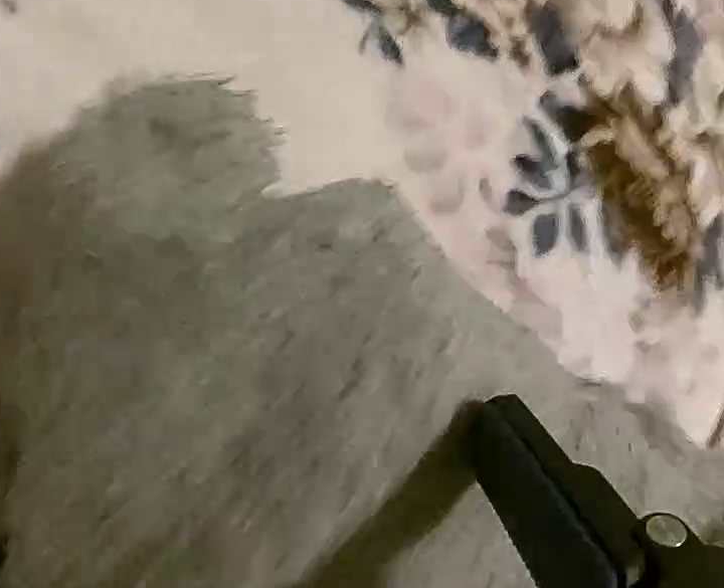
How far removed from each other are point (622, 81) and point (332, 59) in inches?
8.93

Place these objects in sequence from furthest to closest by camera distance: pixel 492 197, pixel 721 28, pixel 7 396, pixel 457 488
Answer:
pixel 721 28
pixel 492 197
pixel 7 396
pixel 457 488

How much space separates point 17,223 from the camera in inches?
6.47

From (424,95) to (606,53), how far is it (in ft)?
0.58

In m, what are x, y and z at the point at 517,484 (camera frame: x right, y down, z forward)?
(0.029, 0.035, 0.106)

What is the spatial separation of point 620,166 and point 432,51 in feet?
0.48

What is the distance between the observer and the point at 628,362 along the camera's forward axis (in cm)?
32.2

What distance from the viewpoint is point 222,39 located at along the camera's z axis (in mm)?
208

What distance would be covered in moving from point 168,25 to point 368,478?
16.9cm

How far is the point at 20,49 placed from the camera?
16.7 cm

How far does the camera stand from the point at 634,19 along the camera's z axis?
38.6 centimetres

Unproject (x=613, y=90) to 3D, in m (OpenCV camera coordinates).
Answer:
(0.165, -0.119, 0.350)

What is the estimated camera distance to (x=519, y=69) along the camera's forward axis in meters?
0.30

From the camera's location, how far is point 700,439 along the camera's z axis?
374 millimetres

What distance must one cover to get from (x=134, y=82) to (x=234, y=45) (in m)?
0.04

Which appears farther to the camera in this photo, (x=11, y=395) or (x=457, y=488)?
(x=11, y=395)

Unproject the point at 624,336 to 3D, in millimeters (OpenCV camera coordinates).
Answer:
(148, 27, 321)

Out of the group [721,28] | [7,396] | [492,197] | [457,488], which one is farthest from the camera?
[721,28]

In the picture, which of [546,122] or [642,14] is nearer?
[546,122]

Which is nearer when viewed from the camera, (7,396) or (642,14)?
(7,396)

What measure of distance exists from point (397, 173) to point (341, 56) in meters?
0.05

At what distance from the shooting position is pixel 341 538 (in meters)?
0.12

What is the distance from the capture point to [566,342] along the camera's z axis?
0.29m
